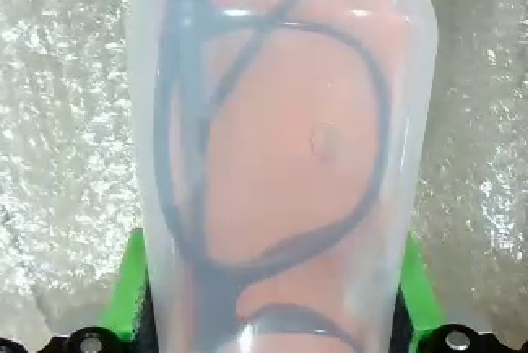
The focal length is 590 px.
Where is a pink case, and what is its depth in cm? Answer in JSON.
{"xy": [283, 200], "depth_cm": 11.3}
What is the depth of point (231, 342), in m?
0.120
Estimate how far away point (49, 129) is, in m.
0.188
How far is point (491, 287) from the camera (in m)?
0.228
